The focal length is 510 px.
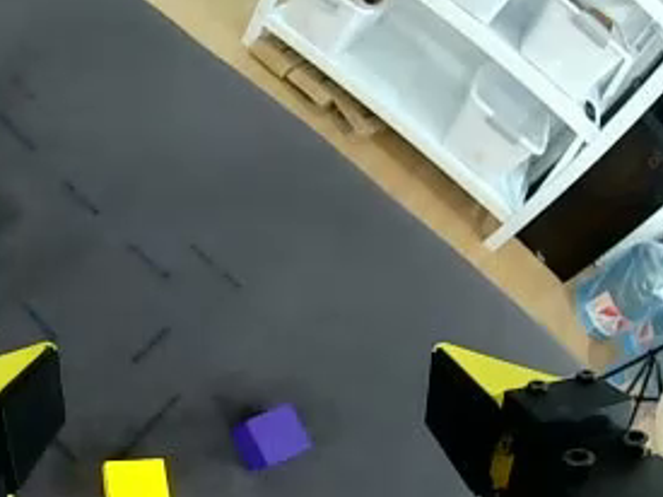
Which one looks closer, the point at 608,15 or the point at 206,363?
the point at 206,363

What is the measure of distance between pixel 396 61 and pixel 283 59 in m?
0.399

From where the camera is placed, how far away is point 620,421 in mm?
74

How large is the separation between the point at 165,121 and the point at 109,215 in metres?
0.107

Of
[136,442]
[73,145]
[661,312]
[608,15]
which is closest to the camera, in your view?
[136,442]

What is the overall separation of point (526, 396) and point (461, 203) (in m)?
1.697

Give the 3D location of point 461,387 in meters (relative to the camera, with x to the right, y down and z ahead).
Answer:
(0.027, 0.029, 0.102)

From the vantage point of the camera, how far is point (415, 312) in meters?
0.412

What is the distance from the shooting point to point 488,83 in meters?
1.529

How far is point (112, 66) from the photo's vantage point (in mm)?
395

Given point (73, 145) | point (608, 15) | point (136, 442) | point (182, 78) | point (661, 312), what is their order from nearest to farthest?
point (136, 442) → point (73, 145) → point (182, 78) → point (608, 15) → point (661, 312)

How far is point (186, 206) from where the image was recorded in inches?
14.24

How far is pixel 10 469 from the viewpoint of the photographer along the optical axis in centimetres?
7.4

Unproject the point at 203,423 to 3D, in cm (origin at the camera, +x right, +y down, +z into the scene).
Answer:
(-7.3, 10.7, 28.9)

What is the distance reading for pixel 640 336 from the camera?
1.591 meters

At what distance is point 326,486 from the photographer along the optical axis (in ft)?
0.995

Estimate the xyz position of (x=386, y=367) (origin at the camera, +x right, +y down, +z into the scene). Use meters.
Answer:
(0.042, 0.089, 0.372)

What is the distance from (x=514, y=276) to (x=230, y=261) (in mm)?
1463

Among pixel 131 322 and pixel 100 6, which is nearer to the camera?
pixel 131 322

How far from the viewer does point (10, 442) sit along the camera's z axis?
0.075 meters

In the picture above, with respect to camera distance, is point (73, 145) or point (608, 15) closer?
point (73, 145)

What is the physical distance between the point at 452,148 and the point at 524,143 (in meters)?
0.243

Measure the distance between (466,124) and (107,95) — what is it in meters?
1.294
